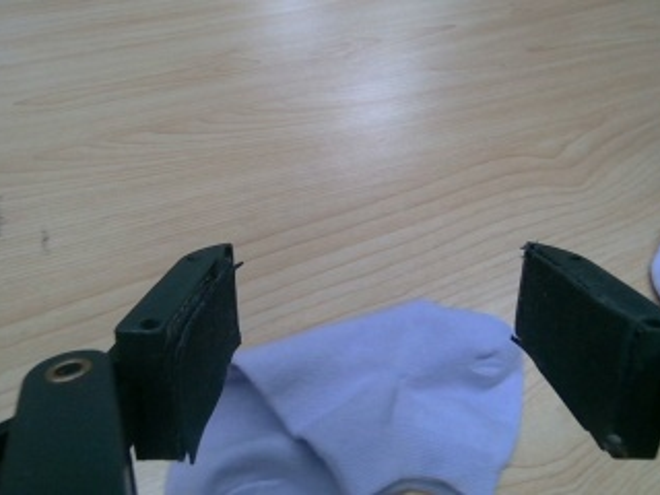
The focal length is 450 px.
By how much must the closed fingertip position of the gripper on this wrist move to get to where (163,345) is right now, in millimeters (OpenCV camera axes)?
(-35, 7, -46)

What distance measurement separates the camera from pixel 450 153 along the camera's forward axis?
0.270 meters

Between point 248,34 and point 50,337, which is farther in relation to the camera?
point 248,34

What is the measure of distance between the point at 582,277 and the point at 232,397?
0.131 meters

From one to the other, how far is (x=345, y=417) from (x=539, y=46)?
13.29 inches

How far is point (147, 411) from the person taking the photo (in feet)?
0.231

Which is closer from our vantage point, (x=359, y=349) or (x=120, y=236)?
(x=359, y=349)

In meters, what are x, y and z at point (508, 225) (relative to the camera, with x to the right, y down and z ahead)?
(0.095, -0.012, 0.238)

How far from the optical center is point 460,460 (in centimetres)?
15.8

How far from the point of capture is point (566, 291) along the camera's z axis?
0.085m

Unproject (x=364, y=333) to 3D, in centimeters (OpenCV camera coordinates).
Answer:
(1.4, 3.4, 17.9)

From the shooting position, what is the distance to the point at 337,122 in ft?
0.922

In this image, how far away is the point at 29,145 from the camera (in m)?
0.253

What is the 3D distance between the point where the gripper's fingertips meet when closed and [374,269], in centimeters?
10.3

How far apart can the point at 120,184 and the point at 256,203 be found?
0.074 meters

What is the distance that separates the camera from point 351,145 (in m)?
0.269

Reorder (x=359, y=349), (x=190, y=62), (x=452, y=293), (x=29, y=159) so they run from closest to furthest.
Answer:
1. (x=359, y=349)
2. (x=452, y=293)
3. (x=29, y=159)
4. (x=190, y=62)

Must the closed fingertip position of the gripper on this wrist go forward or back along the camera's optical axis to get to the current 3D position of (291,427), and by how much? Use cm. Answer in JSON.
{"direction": "forward", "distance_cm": 3.8}

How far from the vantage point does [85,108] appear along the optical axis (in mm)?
275

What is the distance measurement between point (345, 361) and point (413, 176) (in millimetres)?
128

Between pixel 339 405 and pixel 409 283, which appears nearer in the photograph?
pixel 339 405

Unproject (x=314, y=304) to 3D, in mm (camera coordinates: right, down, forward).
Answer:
(-7, 26, 203)

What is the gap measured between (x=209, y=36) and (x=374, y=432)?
0.303 m

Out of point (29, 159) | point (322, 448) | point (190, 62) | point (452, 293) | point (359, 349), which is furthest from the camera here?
point (190, 62)

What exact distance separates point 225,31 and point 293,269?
223 millimetres

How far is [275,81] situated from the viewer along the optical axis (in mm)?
304

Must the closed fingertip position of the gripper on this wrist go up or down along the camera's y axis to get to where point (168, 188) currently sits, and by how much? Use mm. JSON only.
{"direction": "up", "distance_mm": 39}
